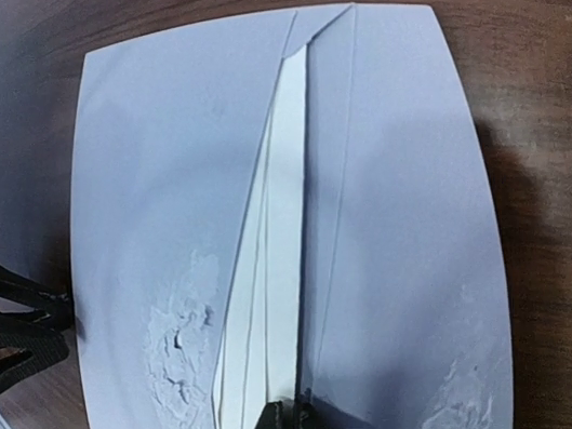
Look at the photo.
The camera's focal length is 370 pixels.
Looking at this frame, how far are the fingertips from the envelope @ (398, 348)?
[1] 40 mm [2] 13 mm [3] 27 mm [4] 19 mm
[1] 40 mm
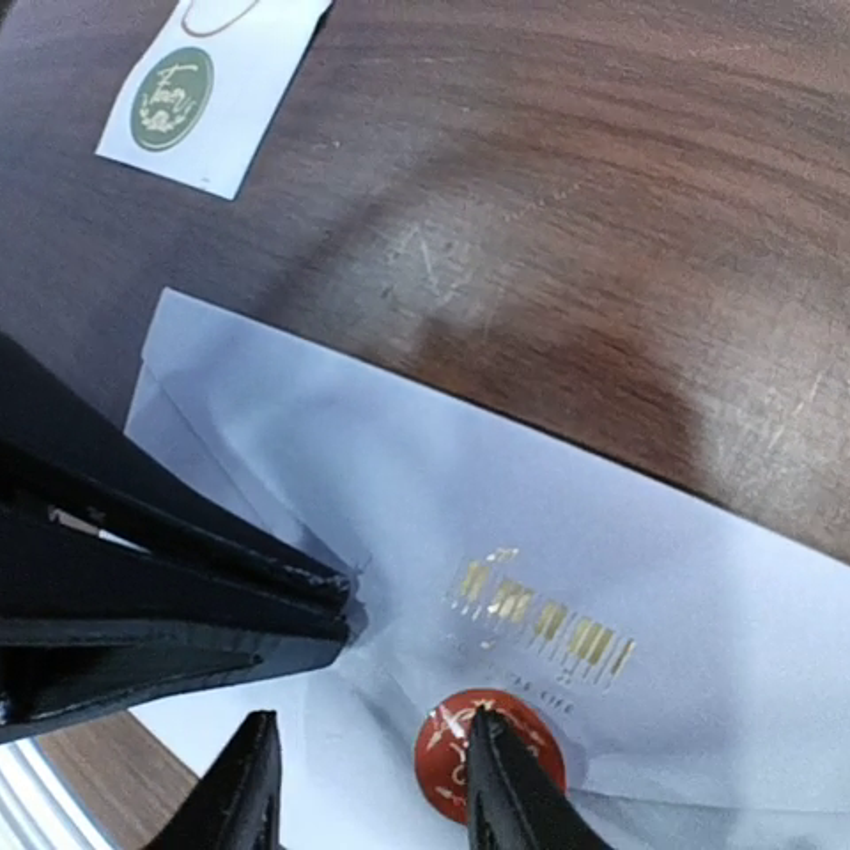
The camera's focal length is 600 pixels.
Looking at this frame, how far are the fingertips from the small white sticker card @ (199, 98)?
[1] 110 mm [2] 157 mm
[2] 157 mm
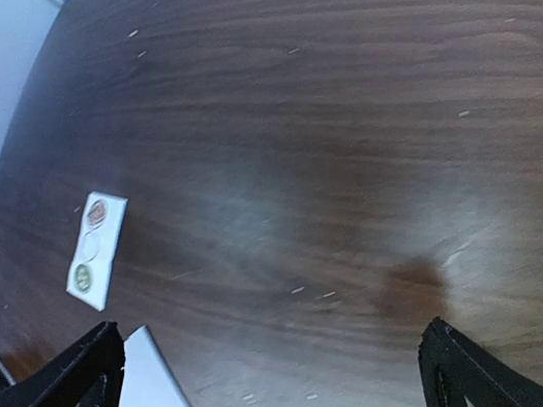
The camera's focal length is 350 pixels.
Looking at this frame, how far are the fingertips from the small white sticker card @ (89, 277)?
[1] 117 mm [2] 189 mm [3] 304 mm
[3] 304 mm
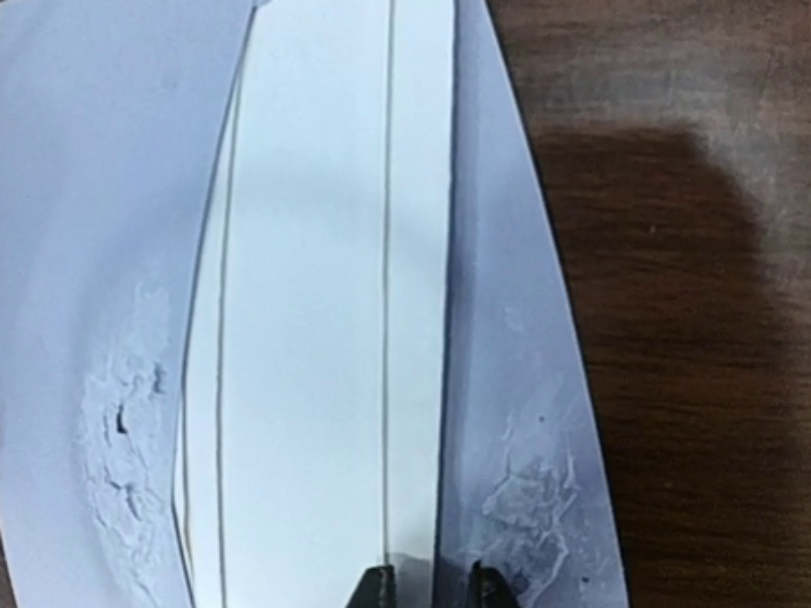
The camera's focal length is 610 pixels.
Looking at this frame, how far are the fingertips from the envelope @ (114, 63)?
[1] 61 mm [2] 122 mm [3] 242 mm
[2] 122 mm
